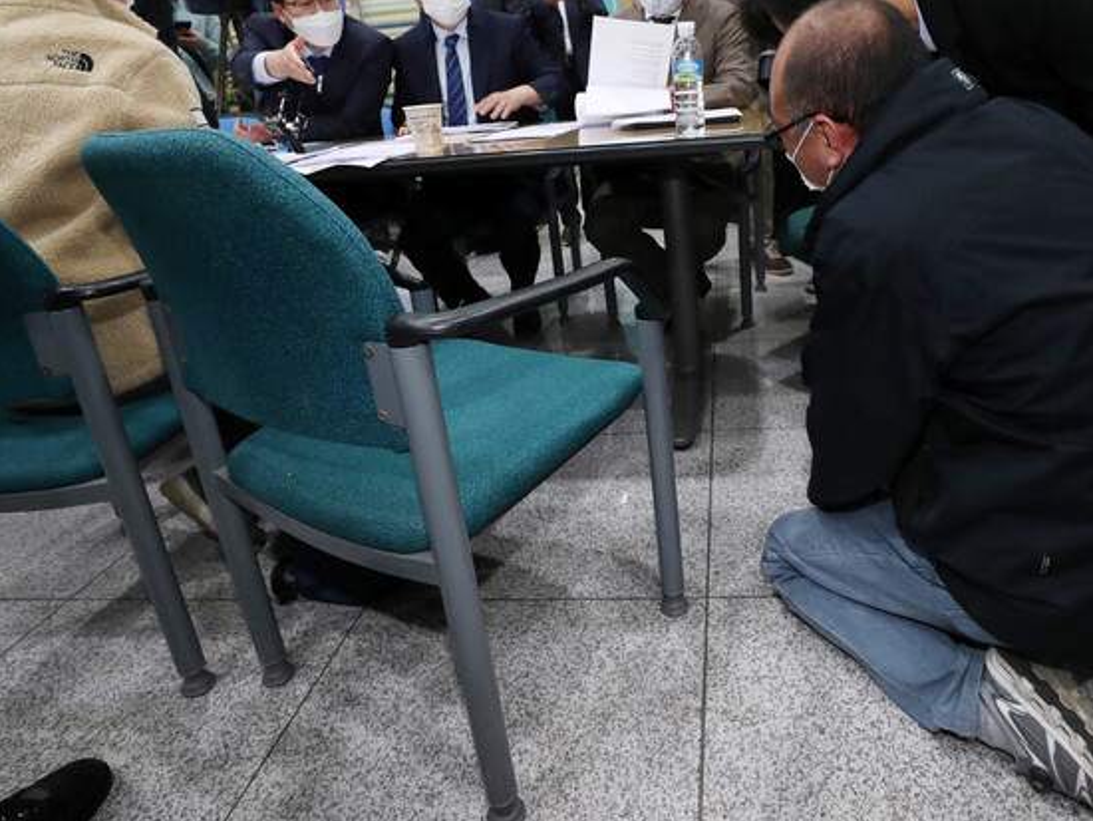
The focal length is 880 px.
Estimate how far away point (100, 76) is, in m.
1.19
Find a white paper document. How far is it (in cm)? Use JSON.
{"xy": [352, 156], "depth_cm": 169.2}
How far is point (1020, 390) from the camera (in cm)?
96.8
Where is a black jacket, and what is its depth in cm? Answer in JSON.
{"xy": [1010, 366], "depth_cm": 96.3}
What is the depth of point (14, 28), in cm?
117.5
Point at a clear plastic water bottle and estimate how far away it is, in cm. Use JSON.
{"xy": [686, 80], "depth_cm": 157.0}
